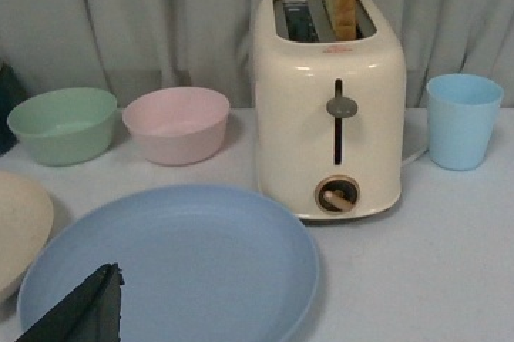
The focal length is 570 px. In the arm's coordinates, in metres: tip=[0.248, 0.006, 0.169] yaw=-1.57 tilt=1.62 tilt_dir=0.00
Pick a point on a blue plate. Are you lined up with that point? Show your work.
Blue plate: at (174, 282)
Where the gripper would land, going straight down: below the picture
Error right in the picture ≈ -0.102 m
Error up in the picture ≈ 0.273 m
Picture right, in the arm's axes = (cos(yaw), sin(yaw)) = (cos(-1.57), sin(-1.57)) = (0.001, -1.000)
Picture up, in the arm's axes = (-sin(yaw), cos(yaw)) = (1.000, 0.001)
Move = error right · picture right + error up · picture up = -0.102 · (0.001, -1.000) + 0.273 · (1.000, 0.001) = (0.273, 0.102) m
Target = tip + move = (0.248, 0.006) + (0.273, 0.102) = (0.521, 0.108) m
Length of the move = √(0.273² + 0.102²) = 0.291 m
Lined up (within 0.02 m)? 0.291 ≥ 0.02, so no
